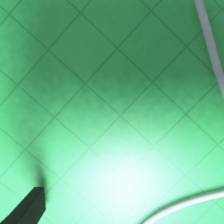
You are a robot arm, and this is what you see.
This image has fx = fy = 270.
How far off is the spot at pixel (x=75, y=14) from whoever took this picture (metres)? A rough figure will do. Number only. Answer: 0.14
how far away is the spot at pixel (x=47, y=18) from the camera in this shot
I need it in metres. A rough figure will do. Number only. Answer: 0.14
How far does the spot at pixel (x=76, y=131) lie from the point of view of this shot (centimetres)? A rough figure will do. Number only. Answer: 15
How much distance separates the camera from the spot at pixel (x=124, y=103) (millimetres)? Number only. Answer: 142
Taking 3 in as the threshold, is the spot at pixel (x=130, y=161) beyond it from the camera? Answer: Yep.
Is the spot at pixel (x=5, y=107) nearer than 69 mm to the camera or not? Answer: Nope.
